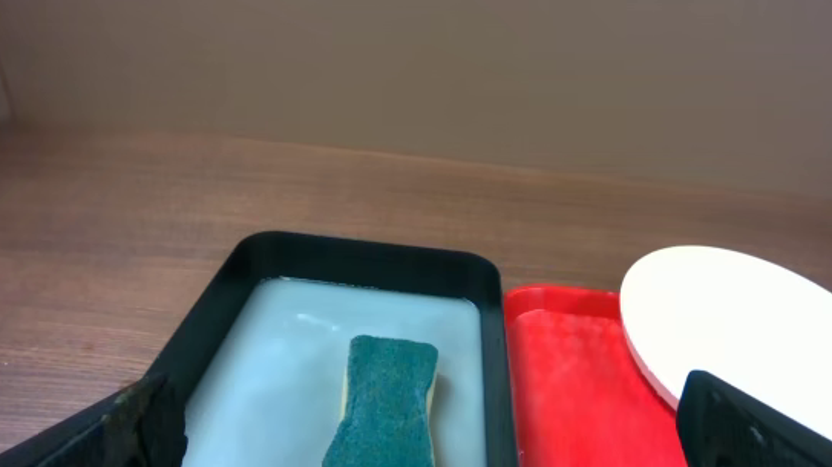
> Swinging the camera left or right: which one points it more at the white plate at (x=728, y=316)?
right
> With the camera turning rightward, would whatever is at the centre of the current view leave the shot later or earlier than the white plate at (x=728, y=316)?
earlier
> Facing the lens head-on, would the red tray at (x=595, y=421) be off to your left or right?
left
